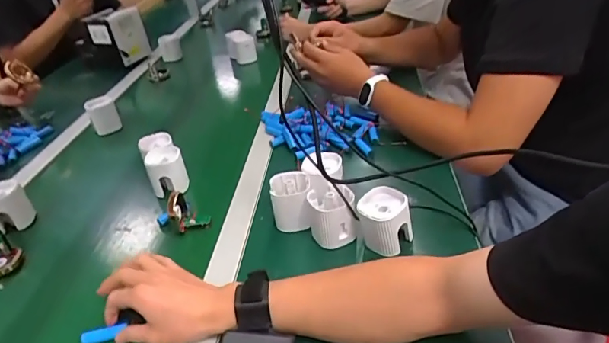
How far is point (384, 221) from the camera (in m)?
0.524
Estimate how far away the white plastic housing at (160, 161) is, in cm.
75.2
